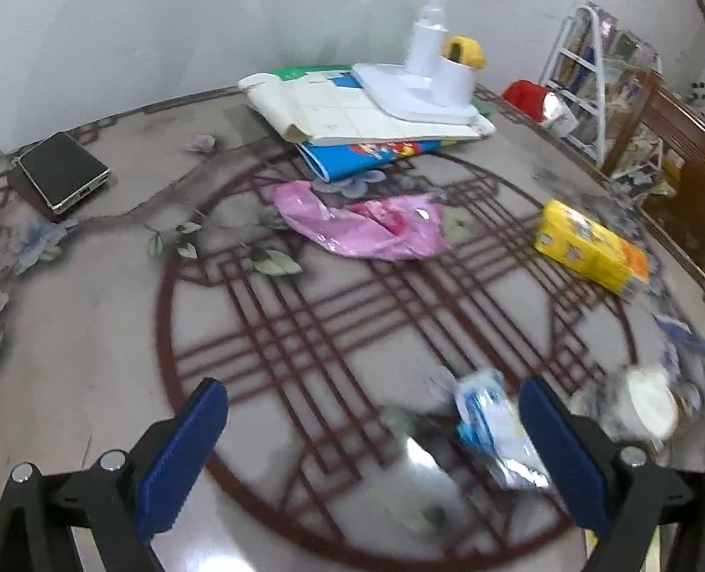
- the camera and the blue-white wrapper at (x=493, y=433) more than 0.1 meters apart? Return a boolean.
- true
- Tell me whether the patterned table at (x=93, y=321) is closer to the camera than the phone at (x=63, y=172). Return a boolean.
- true
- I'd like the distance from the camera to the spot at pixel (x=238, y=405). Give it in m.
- 0.215 meters from the camera.
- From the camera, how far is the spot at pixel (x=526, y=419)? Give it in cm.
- I'd estimate 10.1 centimeters.
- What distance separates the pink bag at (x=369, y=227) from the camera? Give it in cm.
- Roughly 29.4 centimeters from the viewpoint.
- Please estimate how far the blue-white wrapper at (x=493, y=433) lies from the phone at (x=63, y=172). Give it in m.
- I get 0.451 meters.
